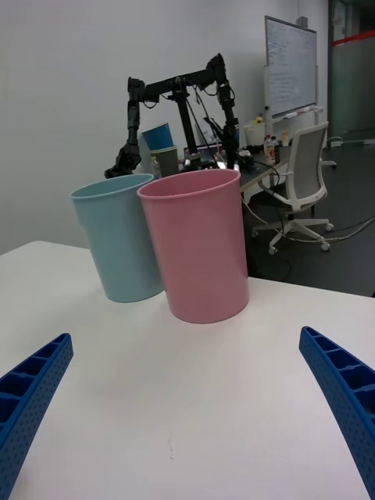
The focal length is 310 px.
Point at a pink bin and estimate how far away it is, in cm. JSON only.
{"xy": [198, 243], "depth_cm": 44.5}
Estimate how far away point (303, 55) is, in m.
3.813
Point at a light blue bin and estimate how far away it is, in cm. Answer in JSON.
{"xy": [117, 238], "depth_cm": 55.2}
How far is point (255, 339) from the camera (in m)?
0.454
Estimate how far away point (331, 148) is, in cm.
624.4
